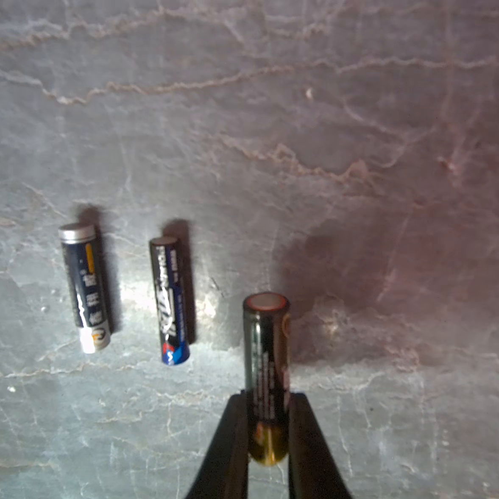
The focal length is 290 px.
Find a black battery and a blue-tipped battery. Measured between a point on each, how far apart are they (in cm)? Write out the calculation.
Black battery: pixel (267, 316), depth ≈ 7.7 cm
Blue-tipped battery: pixel (168, 280), depth ≈ 9.1 cm
Gap in the image plane ≈ 3.3 cm
Depth gap = 9.1 - 7.7 = 1.4 cm
Distance = √(gap in the image plane² + depth gap²) = √(3.3² + 1.4²) = 3.6 cm
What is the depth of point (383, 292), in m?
0.099
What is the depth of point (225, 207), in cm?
9.3
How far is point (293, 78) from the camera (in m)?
0.081
